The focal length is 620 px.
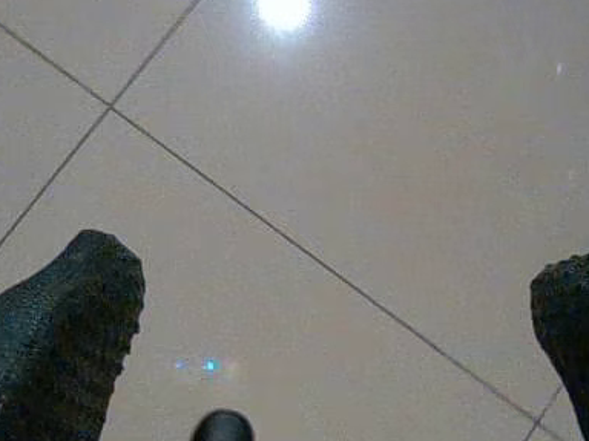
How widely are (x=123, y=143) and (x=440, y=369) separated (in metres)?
0.416

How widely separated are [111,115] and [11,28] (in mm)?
146

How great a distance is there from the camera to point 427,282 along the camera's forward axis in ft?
2.179

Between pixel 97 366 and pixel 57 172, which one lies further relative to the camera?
pixel 57 172

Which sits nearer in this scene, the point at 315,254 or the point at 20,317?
the point at 20,317

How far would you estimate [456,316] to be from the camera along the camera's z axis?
0.662m

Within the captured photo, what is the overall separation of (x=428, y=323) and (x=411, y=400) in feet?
0.270

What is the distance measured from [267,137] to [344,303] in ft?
0.649

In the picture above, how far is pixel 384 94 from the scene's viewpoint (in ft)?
2.250

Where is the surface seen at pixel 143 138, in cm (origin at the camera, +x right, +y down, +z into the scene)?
(-16.3, -8.8, 66.4)

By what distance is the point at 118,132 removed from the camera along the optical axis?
0.662 meters

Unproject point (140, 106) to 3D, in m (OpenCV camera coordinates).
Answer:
(-0.167, -0.123, 0.668)

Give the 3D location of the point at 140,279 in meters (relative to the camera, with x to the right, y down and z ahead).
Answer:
(-0.026, 0.010, 0.102)

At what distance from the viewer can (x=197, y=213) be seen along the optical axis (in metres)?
0.656

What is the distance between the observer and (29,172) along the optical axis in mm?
649

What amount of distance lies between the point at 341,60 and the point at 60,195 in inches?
13.22

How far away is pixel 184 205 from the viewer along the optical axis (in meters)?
0.656

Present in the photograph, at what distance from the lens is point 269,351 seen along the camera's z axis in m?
0.642

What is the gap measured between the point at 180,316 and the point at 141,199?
0.424ft

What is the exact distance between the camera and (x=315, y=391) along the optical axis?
63.8 cm

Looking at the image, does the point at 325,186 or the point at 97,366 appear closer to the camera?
the point at 97,366
